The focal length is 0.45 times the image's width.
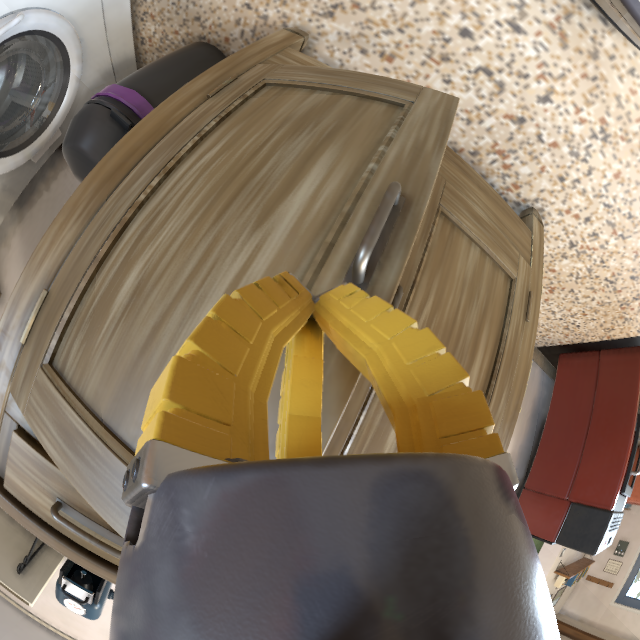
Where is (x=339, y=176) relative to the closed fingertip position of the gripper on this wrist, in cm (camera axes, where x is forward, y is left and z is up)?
(11.0, -2.3, 13.0)

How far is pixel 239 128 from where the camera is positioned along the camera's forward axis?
28.7 cm

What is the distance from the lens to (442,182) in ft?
1.430

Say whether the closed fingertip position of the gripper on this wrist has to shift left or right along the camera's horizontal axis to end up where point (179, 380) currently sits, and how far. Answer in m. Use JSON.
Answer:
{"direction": "left", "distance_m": 0.022}

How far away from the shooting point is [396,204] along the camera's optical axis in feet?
0.713

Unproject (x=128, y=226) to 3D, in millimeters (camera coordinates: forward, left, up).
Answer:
(249, 205, 100)

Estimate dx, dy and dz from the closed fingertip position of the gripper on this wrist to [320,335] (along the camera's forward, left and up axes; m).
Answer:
(-0.007, -0.005, -0.012)

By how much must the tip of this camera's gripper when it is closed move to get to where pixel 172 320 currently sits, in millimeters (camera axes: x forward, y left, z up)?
(73, 113, -5)

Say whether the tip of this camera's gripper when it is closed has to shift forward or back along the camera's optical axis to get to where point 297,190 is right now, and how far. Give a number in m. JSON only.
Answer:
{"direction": "forward", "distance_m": 0.107}

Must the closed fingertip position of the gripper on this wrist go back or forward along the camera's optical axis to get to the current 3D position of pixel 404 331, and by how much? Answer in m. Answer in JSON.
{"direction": "back", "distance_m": 0.042}

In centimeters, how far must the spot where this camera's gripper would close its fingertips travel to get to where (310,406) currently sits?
4.6

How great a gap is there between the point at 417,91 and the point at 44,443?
60.3 cm

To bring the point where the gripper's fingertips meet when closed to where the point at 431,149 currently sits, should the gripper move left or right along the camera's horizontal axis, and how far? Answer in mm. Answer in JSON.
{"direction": "right", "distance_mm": 119}

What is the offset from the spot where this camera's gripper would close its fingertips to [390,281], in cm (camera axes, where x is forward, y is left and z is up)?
(6.2, -5.4, 2.3)

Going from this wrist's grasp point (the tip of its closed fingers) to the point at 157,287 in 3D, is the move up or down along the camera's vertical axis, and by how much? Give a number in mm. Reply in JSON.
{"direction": "up", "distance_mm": 23}

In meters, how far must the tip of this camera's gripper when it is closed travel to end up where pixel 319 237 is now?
0.108

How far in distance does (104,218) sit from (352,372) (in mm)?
310

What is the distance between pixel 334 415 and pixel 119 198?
0.324 meters

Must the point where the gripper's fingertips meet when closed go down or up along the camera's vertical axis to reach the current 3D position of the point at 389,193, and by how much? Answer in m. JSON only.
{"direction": "up", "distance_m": 0.086}

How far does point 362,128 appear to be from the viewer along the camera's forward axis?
0.272 meters
